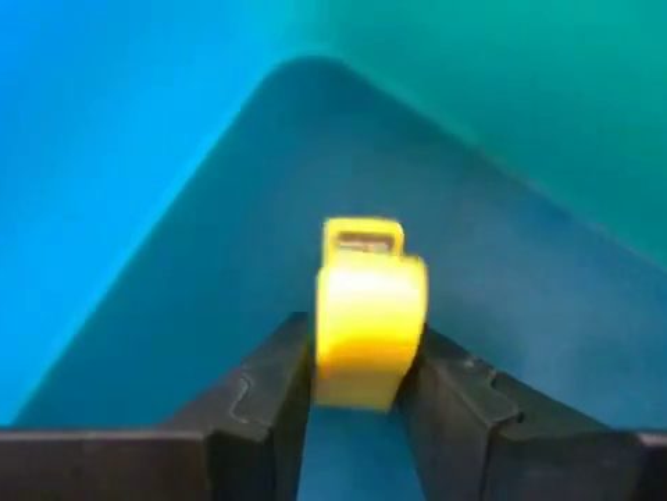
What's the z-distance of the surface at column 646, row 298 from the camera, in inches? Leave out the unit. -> 4.1
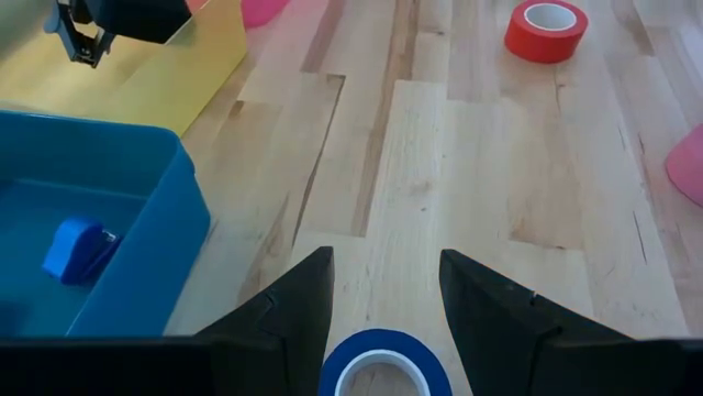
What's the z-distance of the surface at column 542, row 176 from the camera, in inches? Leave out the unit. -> 9.5
